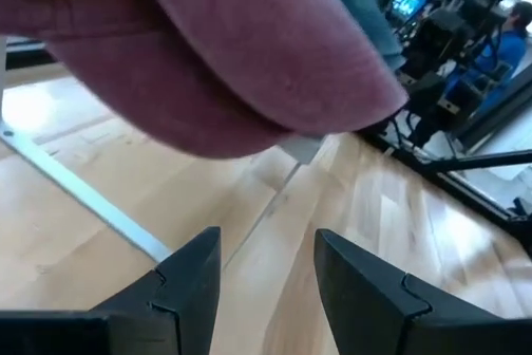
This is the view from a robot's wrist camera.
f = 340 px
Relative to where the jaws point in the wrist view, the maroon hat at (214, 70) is 5.4 cm up.
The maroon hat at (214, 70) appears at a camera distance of 15.3 cm.
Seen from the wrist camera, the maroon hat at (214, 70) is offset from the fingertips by 2.1 cm to the left.
